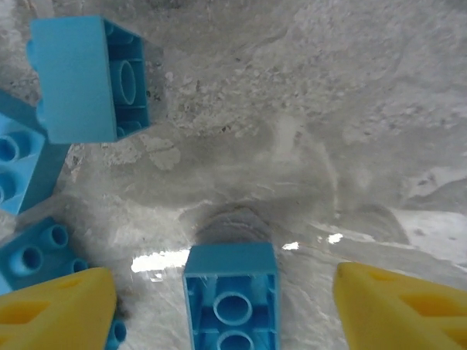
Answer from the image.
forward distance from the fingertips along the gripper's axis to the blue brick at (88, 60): 1.1 centimetres.
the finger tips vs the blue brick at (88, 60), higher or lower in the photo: Lower.
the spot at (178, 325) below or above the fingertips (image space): Below.
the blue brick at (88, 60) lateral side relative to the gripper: Left.
